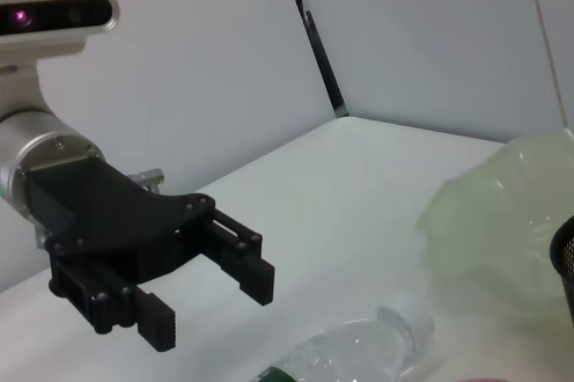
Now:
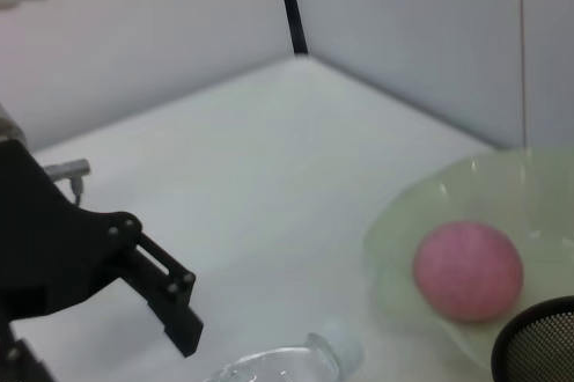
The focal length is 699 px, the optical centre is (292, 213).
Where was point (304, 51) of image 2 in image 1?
[345, 114]
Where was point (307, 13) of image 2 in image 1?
[342, 77]
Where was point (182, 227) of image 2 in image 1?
hidden
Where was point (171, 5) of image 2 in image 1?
[216, 86]
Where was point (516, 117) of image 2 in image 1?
[555, 114]
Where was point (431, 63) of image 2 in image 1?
[464, 87]
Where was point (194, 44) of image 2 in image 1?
[241, 120]
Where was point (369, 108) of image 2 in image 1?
[413, 144]
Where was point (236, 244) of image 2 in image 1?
[300, 271]
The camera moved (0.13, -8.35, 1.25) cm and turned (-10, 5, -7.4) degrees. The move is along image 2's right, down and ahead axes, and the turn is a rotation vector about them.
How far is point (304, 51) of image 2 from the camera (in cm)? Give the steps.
In image 1: (345, 114)
Lens distortion: small
Corrected for the turn = (345, 114) rotated by (10, -5, 7.4) degrees = (306, -10)
Disparity in y = -10 - 51 = -61 px
Pixels from centre = -10 - 213 = -223 px
Depth = (focal length * move down - pixels from centre * move ahead) / disparity = (699 * (-8.35) - (-223) * 1.25) / (-61) = (-5836.65 - (-278.75)) / (-61) = -5557.9 / (-61) = 91.1 cm
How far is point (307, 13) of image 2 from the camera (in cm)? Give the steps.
In image 1: (342, 77)
Lens distortion: small
Corrected for the turn = (342, 77) rotated by (10, -5, 7.4) degrees = (308, -50)
Disparity in y = -50 - 13 = -63 px
Pixels from centre = -50 - 213 = -263 px
Depth = (focal length * move down - pixels from centre * move ahead) / disparity = (699 * (-8.35) - (-263) * 1.25) / (-63) = (-5836.65 - (-328.75)) / (-63) = -5507.9 / (-63) = 87.4 cm
